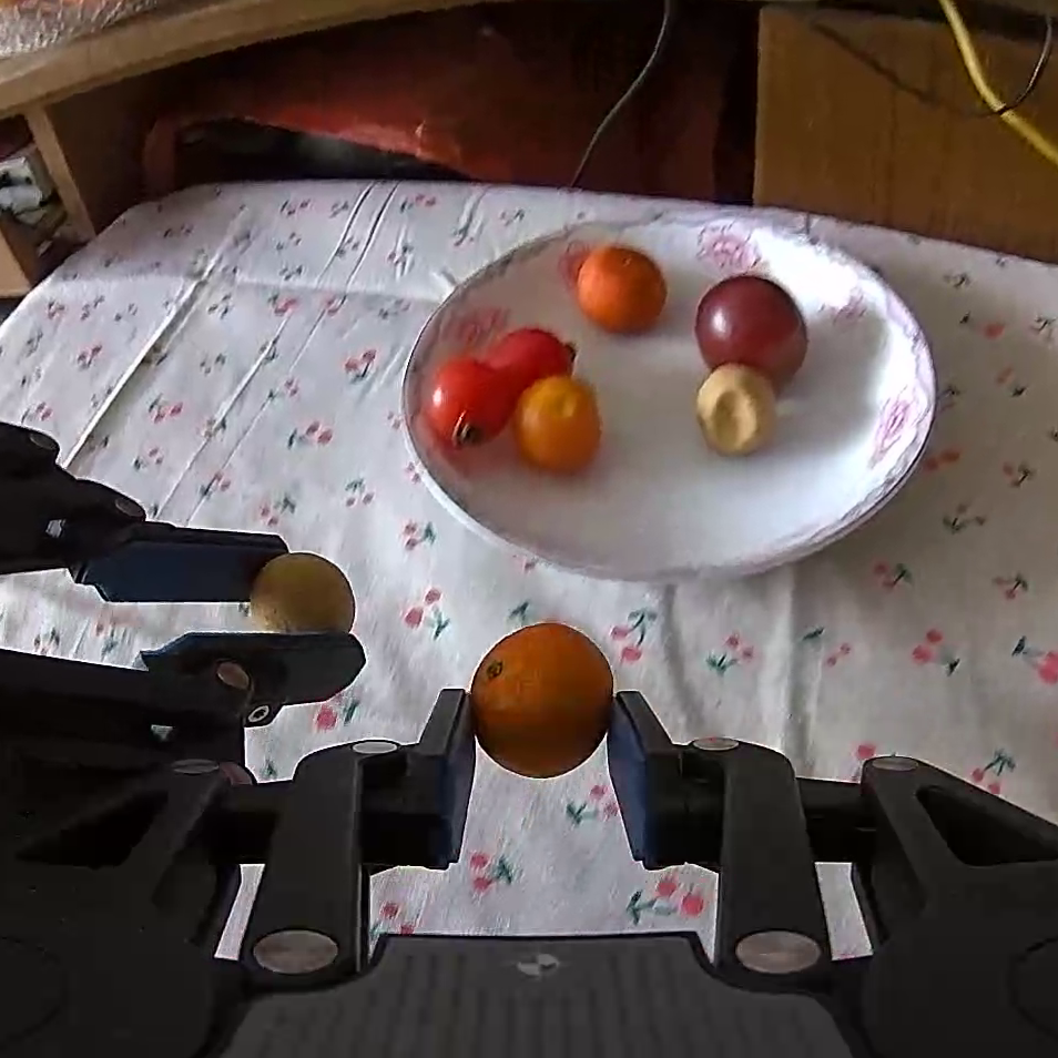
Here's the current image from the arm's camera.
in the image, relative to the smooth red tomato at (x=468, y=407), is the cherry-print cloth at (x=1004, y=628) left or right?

Right.

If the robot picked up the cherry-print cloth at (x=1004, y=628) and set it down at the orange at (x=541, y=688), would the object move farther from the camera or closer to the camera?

Closer.

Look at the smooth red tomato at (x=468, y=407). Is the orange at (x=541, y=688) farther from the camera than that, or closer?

Closer.

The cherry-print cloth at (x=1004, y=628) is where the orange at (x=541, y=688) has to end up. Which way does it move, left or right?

Right.

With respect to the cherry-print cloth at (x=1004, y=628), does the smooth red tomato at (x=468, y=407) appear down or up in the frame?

Up.

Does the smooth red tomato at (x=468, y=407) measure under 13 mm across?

Nope.

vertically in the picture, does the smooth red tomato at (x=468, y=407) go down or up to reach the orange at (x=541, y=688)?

Down.

